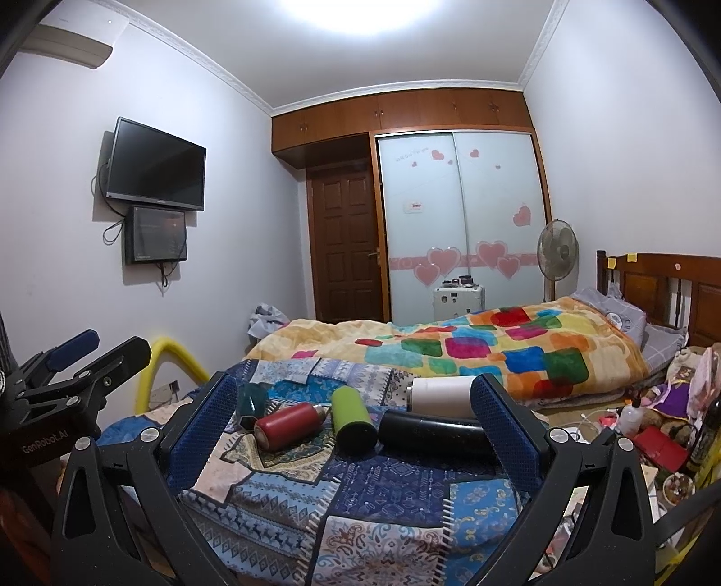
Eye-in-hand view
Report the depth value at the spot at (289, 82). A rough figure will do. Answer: 1.9 metres
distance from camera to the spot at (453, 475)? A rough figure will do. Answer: 0.3 metres
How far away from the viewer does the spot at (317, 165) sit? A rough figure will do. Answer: 3.0 metres
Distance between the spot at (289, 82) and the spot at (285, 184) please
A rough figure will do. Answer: 1.1 metres
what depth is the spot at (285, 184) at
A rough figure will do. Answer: 2.8 metres
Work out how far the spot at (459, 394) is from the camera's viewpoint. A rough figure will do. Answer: 0.4 metres
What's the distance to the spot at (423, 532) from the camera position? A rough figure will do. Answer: 0.2 metres
